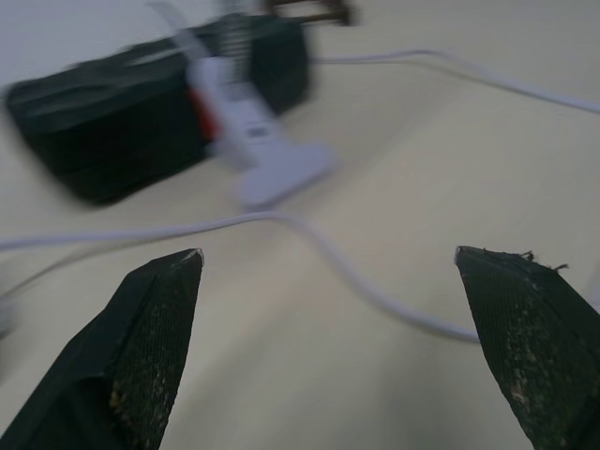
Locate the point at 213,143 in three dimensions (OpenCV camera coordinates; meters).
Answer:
(-0.063, -0.061, 0.270)

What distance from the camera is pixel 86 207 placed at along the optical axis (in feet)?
0.84

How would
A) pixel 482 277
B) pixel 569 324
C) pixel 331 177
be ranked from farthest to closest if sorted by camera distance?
pixel 331 177, pixel 482 277, pixel 569 324

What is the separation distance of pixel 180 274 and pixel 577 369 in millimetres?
78

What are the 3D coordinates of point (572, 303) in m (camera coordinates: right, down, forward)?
(0.050, 0.014, 0.066)

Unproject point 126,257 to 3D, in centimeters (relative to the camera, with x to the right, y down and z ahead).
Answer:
(-10.3, 1.8, 21.8)

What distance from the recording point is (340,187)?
23.9 centimetres

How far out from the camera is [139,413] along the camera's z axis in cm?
6.3

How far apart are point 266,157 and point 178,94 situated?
0.07m

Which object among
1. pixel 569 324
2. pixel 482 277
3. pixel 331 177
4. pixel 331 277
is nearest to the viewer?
pixel 569 324

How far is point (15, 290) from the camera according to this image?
0.673 feet

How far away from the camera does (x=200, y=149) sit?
0.27 meters

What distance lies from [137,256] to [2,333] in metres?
0.07

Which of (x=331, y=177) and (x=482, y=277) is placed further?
(x=331, y=177)

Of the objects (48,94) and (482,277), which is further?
(48,94)

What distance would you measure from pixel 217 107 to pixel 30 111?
0.363 feet

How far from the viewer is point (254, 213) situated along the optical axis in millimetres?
227

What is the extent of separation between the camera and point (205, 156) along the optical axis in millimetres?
274

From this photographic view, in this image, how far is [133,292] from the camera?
0.233ft

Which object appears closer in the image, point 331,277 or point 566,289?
point 566,289

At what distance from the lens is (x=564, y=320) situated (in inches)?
2.48

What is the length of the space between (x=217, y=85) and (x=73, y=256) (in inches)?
5.53
